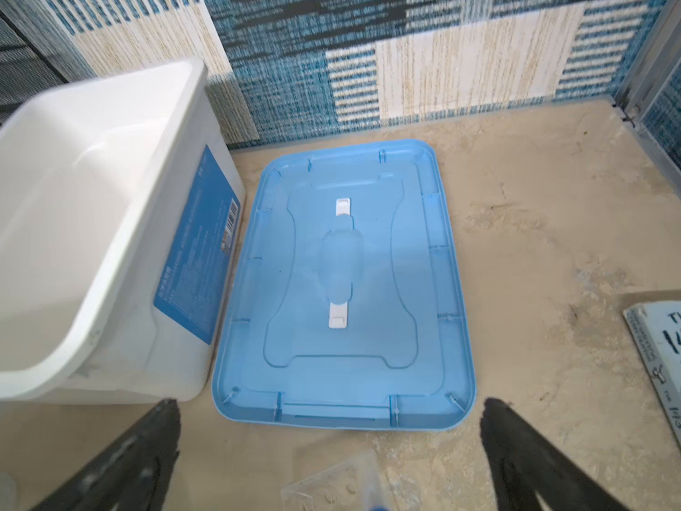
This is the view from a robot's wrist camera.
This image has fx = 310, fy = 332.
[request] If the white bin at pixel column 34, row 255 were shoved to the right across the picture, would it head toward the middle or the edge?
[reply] the middle
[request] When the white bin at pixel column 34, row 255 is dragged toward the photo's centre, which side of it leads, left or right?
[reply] right
